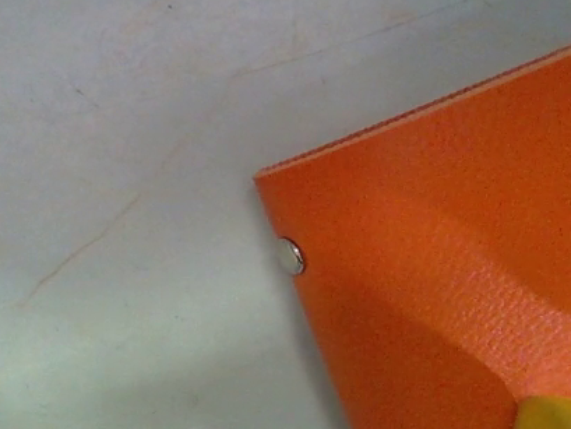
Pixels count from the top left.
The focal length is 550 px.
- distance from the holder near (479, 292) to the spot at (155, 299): 5.4 centimeters
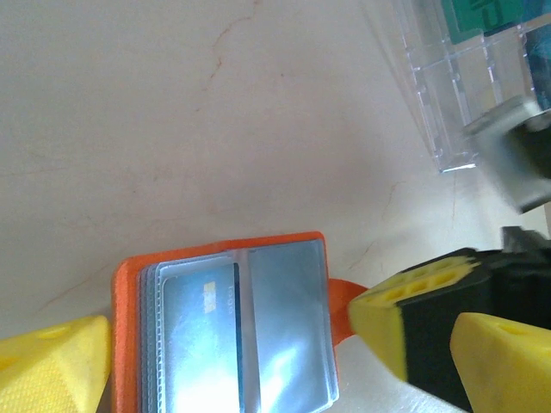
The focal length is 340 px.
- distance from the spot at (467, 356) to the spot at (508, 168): 8.2 centimeters
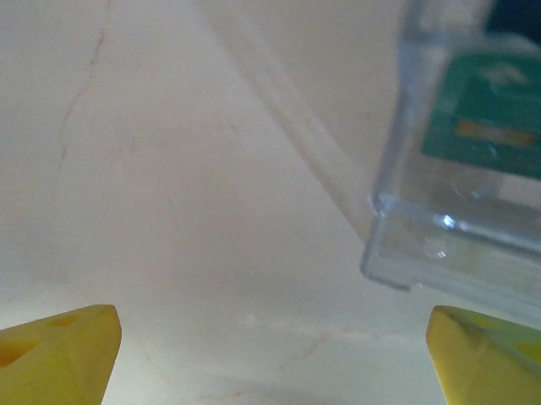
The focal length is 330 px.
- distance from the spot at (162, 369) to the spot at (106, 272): 6.0 centimeters
